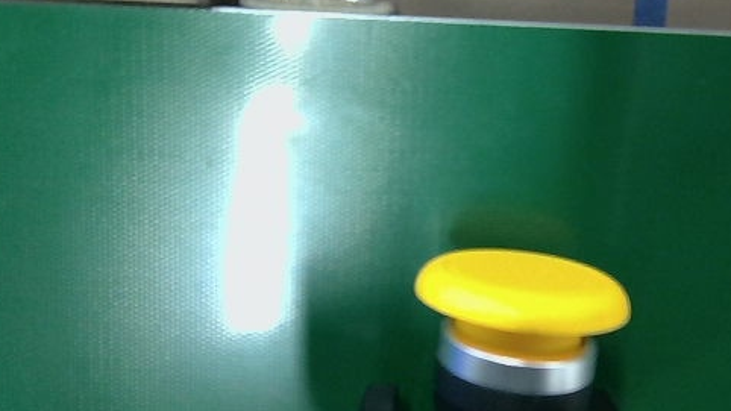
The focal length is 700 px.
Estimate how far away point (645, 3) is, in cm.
21.8
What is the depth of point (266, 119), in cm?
15.4
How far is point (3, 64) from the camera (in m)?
0.153
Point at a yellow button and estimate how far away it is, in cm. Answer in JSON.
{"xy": [527, 305], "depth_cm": 12.8}
